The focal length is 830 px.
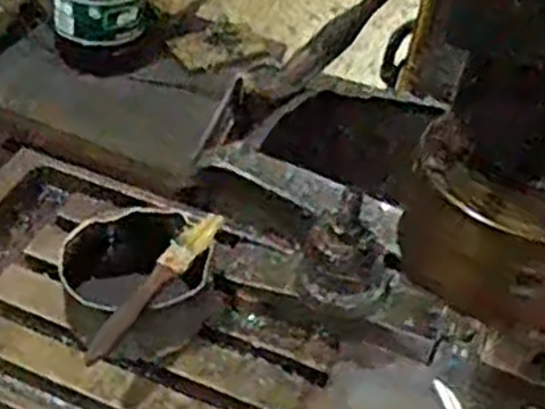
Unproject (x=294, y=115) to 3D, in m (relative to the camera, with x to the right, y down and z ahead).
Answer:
(0.023, -0.092, 0.871)

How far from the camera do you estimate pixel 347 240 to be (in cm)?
57.8

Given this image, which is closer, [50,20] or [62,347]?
[62,347]

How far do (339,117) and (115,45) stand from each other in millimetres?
847

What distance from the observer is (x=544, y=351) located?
1.901 ft

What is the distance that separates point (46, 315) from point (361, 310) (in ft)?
0.769

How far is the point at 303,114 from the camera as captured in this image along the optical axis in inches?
33.96

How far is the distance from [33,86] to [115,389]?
3.449 ft

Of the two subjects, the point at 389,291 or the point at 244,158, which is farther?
the point at 244,158

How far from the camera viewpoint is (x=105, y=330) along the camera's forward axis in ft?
1.753

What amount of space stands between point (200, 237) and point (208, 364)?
0.092m

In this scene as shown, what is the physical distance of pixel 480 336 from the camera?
589 millimetres

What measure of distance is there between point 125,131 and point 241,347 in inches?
34.94

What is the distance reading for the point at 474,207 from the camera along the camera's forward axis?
474 mm

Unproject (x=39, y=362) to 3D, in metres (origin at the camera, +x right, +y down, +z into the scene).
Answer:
(-0.167, 0.113, 0.587)

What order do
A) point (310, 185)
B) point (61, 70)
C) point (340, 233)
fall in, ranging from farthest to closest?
1. point (61, 70)
2. point (310, 185)
3. point (340, 233)

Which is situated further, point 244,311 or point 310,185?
point 310,185

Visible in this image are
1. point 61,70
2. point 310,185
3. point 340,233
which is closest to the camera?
point 340,233

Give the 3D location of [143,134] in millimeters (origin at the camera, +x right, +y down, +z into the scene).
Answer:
(-224, -122, 1440)

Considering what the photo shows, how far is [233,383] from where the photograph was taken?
587 millimetres

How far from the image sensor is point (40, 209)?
74.2 cm

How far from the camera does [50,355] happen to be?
586 mm

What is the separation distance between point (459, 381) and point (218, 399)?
16.8 centimetres
